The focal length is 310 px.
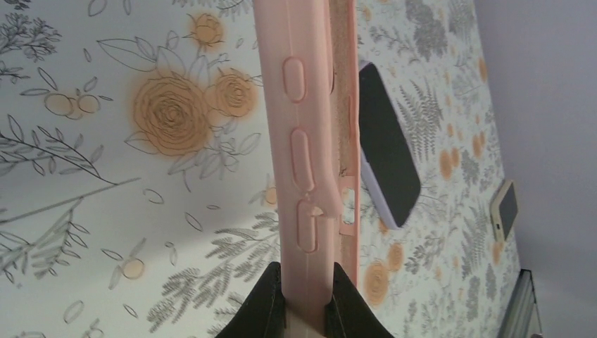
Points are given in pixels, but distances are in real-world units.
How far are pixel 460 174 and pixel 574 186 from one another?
0.348 metres

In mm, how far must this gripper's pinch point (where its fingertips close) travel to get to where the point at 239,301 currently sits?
99

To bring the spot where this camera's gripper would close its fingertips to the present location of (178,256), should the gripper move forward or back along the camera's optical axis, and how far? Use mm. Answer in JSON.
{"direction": "forward", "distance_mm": 59}

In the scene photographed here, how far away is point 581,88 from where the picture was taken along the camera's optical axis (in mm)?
553

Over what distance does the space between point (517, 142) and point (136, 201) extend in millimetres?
737

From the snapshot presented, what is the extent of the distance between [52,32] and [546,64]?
741 millimetres

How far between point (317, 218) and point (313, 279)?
0.015 metres

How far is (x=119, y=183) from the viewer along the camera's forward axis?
13.8 cm

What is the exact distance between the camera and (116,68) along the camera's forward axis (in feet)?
0.464

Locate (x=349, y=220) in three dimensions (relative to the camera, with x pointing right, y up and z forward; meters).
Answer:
(0.042, -0.044, 0.255)

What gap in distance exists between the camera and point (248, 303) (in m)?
0.066

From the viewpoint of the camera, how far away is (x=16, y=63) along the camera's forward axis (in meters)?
0.117

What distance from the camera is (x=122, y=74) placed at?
0.470 feet

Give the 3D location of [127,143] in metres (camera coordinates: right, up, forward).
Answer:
(-0.081, 0.012, 0.142)

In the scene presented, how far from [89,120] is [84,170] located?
0.87 inches

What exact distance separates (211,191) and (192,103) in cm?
5.0

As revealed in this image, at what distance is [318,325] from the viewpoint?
0.073 m

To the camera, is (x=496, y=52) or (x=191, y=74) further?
(x=496, y=52)

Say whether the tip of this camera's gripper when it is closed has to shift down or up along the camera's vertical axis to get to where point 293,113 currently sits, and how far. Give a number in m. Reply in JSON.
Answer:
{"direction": "up", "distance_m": 0.045}

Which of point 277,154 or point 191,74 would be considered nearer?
point 277,154

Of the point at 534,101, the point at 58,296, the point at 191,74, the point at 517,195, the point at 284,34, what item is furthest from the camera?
the point at 517,195

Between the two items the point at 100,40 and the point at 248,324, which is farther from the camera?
the point at 100,40

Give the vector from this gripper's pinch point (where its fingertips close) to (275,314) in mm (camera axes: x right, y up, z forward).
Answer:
(-7, 3, -30)

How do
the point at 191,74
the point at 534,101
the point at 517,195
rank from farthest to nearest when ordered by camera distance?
the point at 517,195, the point at 534,101, the point at 191,74

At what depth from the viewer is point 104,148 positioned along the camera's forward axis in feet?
0.444

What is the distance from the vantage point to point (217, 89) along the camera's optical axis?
178 mm

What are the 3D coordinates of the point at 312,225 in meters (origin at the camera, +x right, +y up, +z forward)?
(0.003, -0.012, 0.065)
